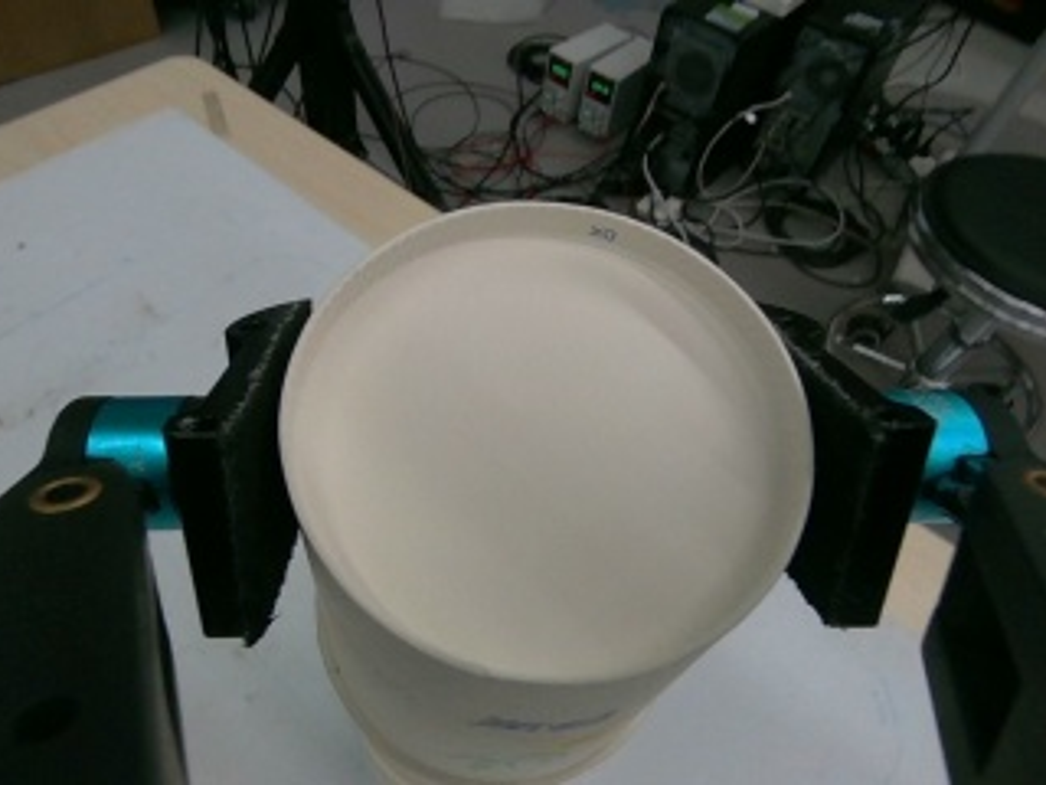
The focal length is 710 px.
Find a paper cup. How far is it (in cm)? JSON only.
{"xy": [544, 433], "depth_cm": 8.9}
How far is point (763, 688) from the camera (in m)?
0.30
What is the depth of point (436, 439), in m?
0.09
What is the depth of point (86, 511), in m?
0.07
